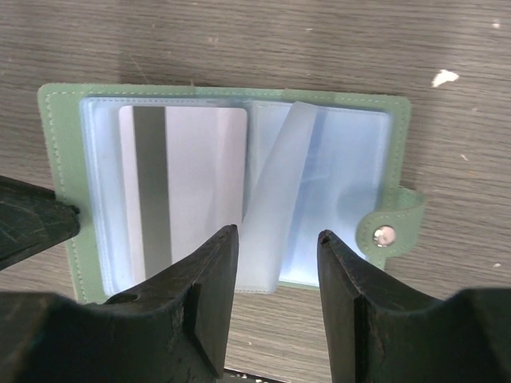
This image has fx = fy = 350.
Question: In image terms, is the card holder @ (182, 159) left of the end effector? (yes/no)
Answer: yes

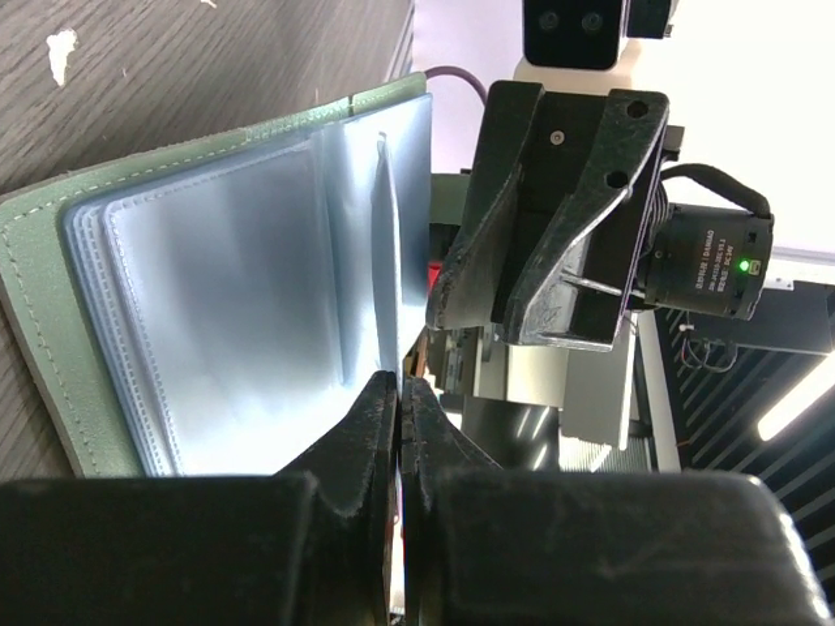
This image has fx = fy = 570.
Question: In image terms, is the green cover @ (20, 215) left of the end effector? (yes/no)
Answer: yes

